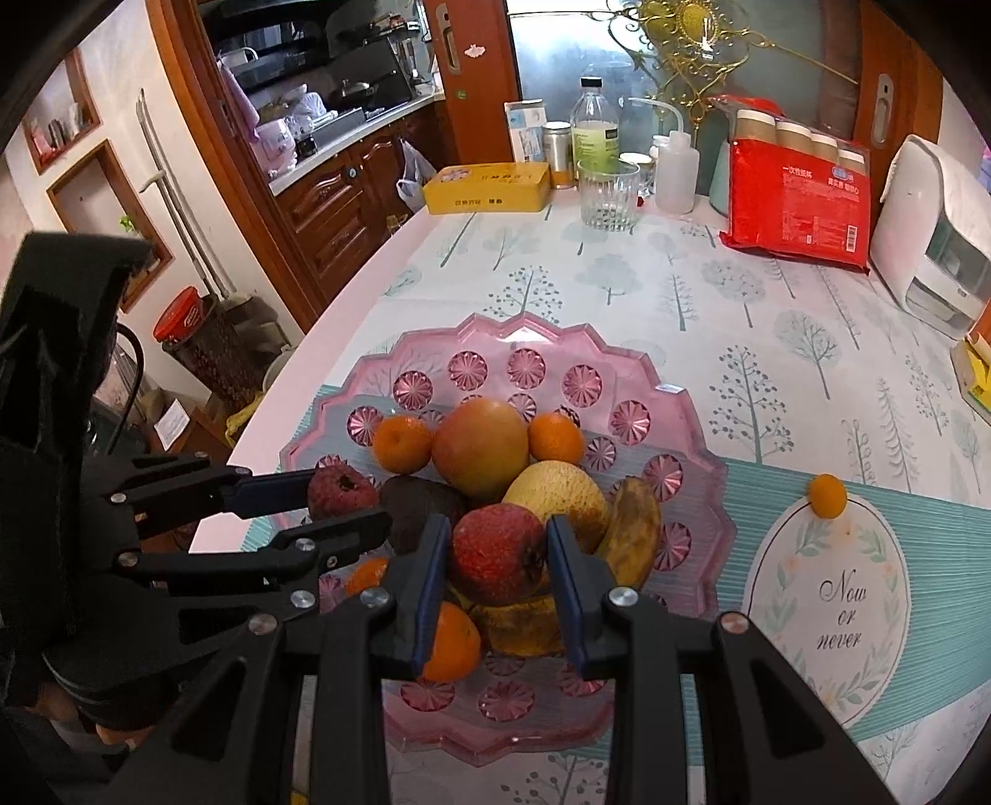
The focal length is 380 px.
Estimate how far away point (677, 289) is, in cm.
36.2
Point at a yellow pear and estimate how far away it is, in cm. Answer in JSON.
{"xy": [561, 496], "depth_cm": 18.8}
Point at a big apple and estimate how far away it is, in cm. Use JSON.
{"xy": [480, 446], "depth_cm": 21.7}
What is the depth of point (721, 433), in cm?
26.7
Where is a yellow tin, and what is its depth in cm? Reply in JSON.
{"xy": [487, 186], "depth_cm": 46.9}
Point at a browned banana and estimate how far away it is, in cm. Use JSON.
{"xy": [635, 533], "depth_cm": 18.2}
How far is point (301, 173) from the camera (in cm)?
94.7
